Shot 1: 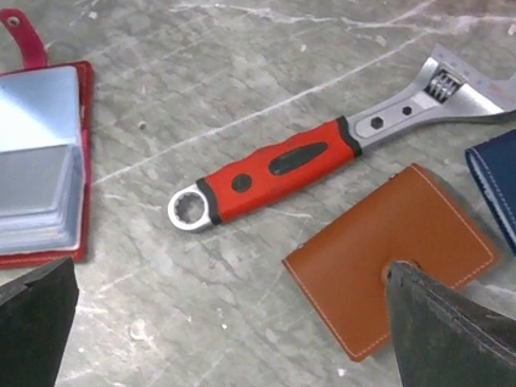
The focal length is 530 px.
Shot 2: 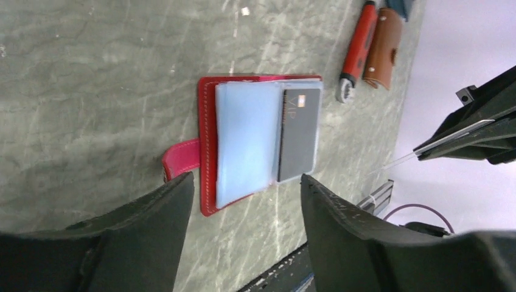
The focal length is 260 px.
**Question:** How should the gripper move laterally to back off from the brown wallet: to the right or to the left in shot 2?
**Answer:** left

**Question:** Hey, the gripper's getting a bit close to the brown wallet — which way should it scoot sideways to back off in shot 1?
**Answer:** left

